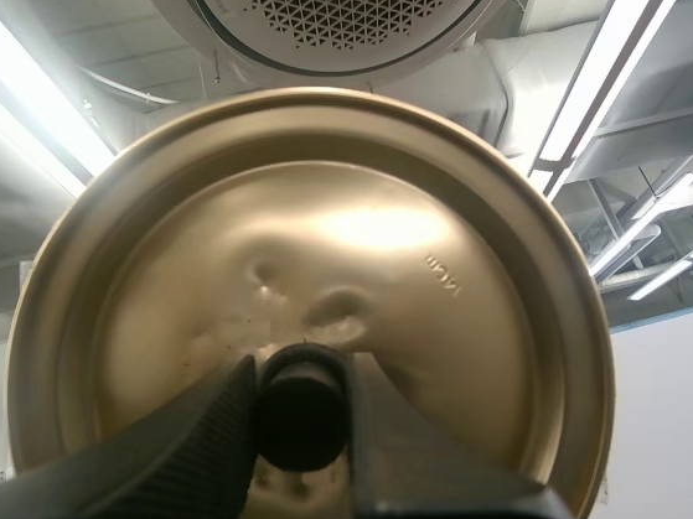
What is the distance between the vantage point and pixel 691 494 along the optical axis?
489 millimetres

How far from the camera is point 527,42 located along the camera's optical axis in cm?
219.1

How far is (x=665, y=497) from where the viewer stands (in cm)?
49.1

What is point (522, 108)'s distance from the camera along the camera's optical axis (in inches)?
83.05

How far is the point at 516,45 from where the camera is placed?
2188mm

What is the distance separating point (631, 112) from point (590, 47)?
104.7cm

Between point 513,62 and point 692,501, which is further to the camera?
point 513,62

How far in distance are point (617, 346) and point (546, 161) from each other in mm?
1896

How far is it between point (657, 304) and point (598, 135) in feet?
11.090

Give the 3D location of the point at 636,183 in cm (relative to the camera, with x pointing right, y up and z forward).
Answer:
(241.2, 63.0, 392.7)

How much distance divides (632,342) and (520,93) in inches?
70.67

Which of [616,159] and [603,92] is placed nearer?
[603,92]

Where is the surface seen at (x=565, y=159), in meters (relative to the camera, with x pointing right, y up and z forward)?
(0.999, 0.458, 2.168)

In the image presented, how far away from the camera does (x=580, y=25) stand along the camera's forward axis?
2.230 m

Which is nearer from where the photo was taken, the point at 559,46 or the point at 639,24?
the point at 639,24

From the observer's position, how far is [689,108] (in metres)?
2.398

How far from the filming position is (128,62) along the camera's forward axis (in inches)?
94.70

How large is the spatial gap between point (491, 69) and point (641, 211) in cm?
212.6

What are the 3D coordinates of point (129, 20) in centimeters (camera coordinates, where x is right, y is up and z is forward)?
(-99.0, 109.4, 221.5)

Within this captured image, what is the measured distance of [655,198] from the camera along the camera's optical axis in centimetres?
324.9

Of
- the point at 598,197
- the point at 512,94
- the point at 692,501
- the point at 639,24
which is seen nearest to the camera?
the point at 692,501

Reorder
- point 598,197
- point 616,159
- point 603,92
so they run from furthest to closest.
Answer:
point 598,197, point 616,159, point 603,92

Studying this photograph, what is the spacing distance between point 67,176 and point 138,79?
109.1 cm
